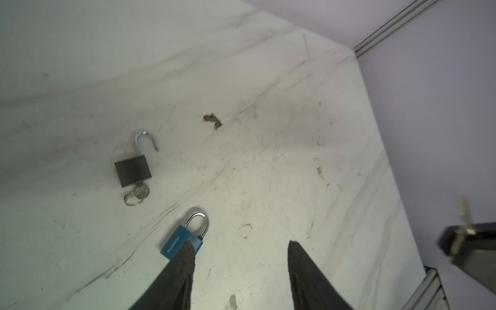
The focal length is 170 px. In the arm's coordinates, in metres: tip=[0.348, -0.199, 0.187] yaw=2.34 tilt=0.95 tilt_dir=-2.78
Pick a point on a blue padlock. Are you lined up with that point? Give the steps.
Blue padlock: pixel (181, 235)
Spot straight below the gripper: (182, 239)
Offset right in the image ≈ -0.004 m
Offset up in the image ≈ 0.005 m
Image right, in the arm's axes = (cos(yaw), sin(yaw)) = (cos(2.34), sin(2.34)) = (-0.696, 0.718)
Image up, in the arm's axes = (-sin(yaw), cos(yaw)) = (-0.718, -0.696)
Move = offset right · image right + offset up · image up = -0.004 · (-0.696, 0.718) + 0.005 · (-0.718, -0.696) = (-0.001, -0.006) m
Goal = tip + move = (0.348, -0.199) + (-0.001, -0.006) = (0.347, -0.205) m
Length of the move = √((-0.001)² + (-0.006)²) = 0.006 m
Lined up (within 0.02 m)? 0.006 < 0.02, so yes
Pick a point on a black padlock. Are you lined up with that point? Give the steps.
Black padlock: pixel (133, 170)
Spot straight below the gripper: (182, 239)
Offset right in the image ≈ -0.067 m
Offset up in the image ≈ 0.072 m
Image right, in the arm's axes = (cos(yaw), sin(yaw)) = (cos(2.34), sin(2.34)) = (-0.696, 0.718)
Image up, in the arm's axes = (-sin(yaw), cos(yaw)) = (-0.718, -0.696)
Move = offset right · image right + offset up · image up = -0.067 · (-0.696, 0.718) + 0.072 · (-0.718, -0.696) = (-0.005, -0.098) m
Goal = tip + move = (0.348, -0.199) + (-0.005, -0.098) = (0.343, -0.297) m
Length of the move = √((-0.005)² + (-0.098)²) = 0.098 m
Lined up (within 0.02 m)? 0.098 ≥ 0.02, so no
